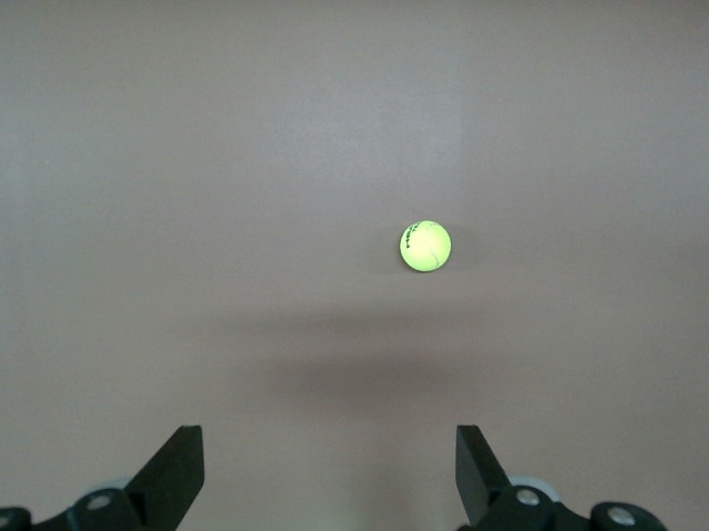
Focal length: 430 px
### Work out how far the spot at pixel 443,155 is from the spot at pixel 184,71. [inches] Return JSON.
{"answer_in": 13.8}

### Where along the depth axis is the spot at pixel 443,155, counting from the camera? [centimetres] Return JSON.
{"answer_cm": 56.3}

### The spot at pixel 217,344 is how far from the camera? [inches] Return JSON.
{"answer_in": 23.6}

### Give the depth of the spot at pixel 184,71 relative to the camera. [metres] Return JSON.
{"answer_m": 0.547}

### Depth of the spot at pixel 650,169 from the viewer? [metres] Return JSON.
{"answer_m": 0.558}

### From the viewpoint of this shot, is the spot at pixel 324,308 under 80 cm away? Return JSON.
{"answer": true}

